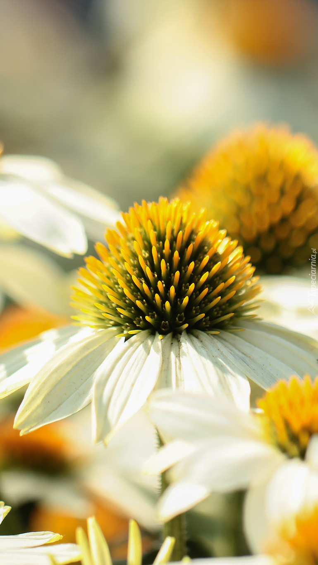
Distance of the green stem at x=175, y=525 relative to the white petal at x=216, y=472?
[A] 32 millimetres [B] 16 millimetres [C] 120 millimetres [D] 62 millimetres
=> A
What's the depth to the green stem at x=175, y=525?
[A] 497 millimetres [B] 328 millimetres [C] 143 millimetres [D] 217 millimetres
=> C
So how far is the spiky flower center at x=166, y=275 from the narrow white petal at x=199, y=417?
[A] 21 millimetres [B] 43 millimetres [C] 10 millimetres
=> B
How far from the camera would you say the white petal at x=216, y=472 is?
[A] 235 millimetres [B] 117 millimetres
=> B
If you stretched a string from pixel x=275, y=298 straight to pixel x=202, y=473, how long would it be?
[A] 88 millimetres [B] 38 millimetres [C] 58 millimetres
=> A
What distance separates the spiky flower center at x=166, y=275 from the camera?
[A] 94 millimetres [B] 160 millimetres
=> B
